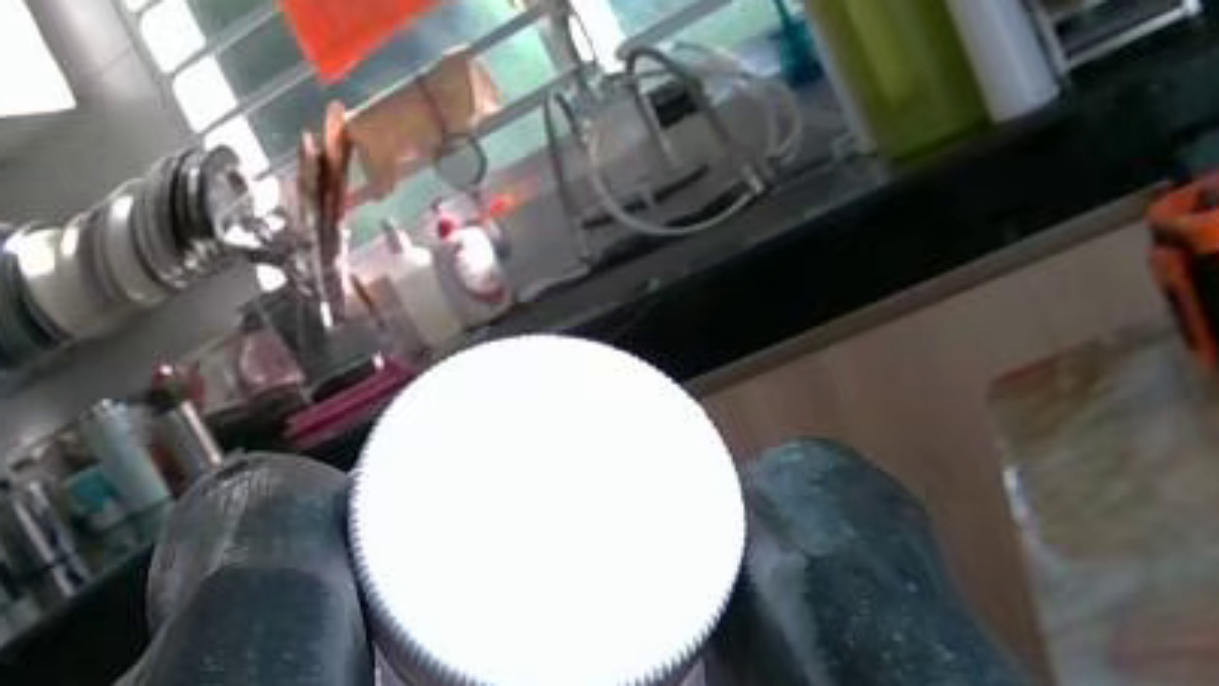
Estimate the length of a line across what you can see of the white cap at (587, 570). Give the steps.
Real size ~ 2.8 cm
Endpoints: (377, 430), (702, 646)
Apparent size = sqrt((702 - 377)**2 + (646 - 430)**2) = 390 px
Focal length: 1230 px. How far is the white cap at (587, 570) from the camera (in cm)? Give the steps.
Depth = focal length * real size / apparent size = 1230 * 2.8 / 390 = 8.8 cm
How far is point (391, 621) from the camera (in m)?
0.083
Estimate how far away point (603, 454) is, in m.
0.089
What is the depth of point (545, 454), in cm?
8.9
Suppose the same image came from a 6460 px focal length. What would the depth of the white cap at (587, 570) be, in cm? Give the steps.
Depth = focal length * real size / apparent size = 6460 * 2.8 / 390 = 46.4 cm
